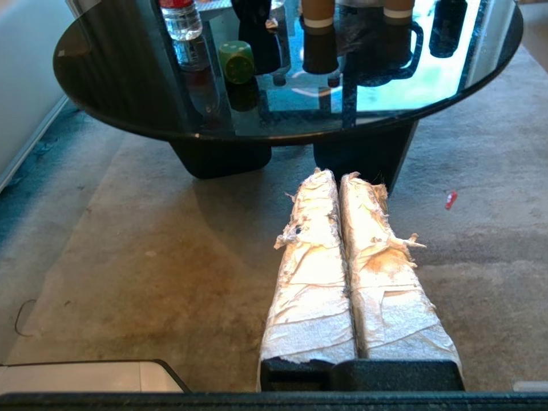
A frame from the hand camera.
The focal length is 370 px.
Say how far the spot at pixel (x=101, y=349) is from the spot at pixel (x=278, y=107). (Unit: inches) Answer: roughly 24.5 inches
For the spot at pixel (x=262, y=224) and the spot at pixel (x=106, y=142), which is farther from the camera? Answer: the spot at pixel (x=106, y=142)
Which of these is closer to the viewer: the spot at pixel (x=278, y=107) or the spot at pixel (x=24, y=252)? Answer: the spot at pixel (x=278, y=107)
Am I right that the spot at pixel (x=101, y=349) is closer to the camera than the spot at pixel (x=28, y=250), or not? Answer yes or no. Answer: yes
